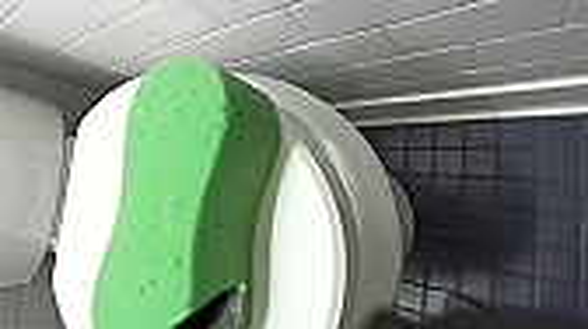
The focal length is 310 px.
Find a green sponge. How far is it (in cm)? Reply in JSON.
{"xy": [204, 141], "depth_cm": 19.8}
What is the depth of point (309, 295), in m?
0.208
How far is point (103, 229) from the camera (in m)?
0.375
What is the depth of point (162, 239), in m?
0.208
